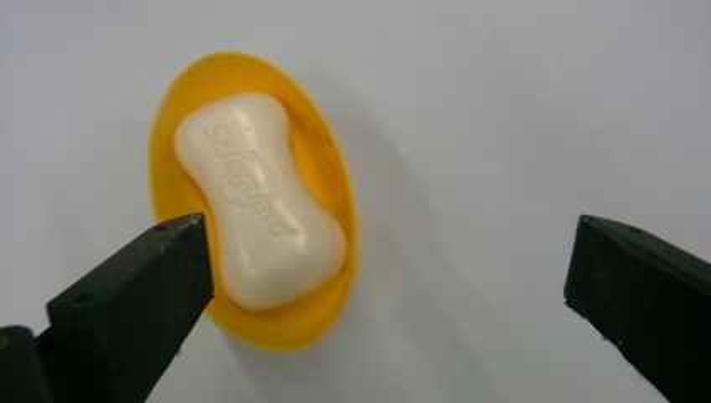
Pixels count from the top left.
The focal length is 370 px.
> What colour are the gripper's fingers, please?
Black.
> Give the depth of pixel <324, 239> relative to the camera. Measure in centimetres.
about 14.0 cm
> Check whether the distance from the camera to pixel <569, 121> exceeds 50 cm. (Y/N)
N
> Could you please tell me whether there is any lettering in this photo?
Yes, there is.
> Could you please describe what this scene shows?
A white bar of soap rests in an oval yellow dish on a plain, pale surface. Two dark gripper fingers reach in from the lower left and right edges, with the left one overlapping the edge of the dish from the camera's view.
